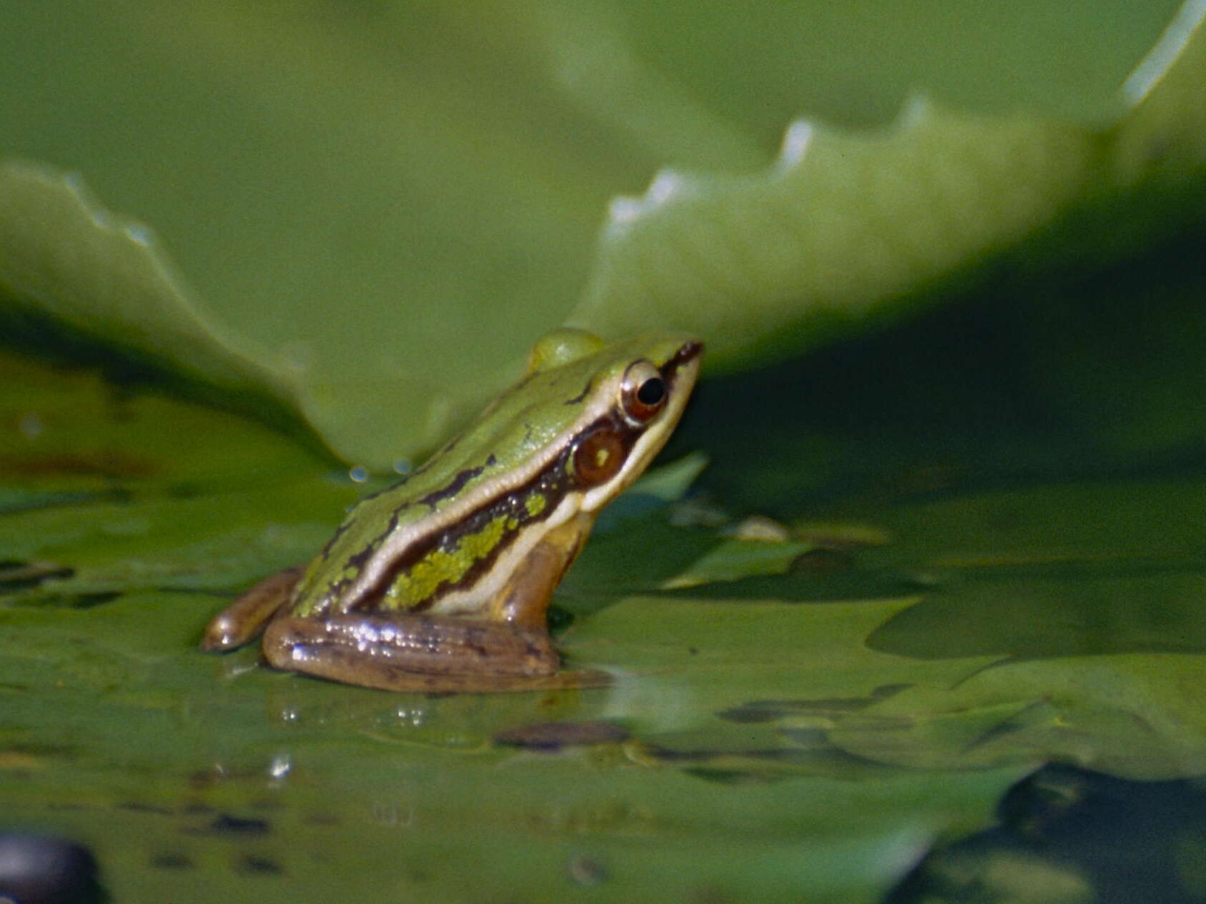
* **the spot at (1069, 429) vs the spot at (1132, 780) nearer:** the spot at (1132, 780)
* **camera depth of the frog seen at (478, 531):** 7.9 inches
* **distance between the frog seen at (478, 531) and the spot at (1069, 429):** 2.0 inches
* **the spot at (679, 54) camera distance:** 8.5 inches
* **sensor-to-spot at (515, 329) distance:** 8.4 inches
